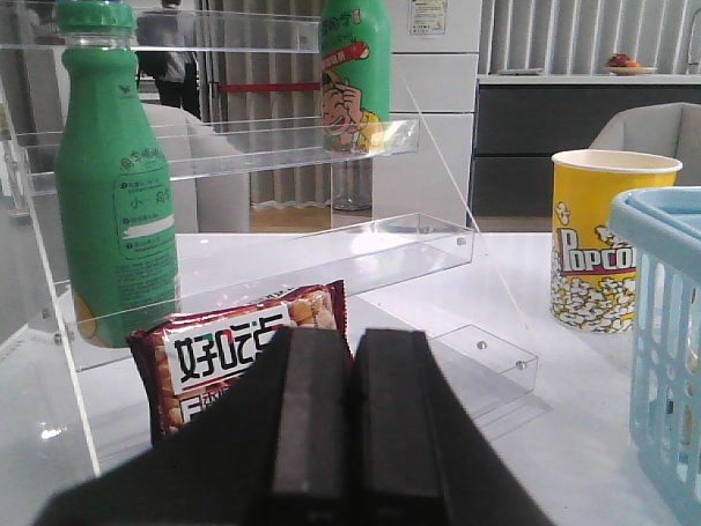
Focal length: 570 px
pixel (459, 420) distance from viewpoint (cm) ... 8.5
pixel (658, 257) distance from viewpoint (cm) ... 31.3
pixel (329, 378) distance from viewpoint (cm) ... 9.4
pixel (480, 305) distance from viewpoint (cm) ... 67.7
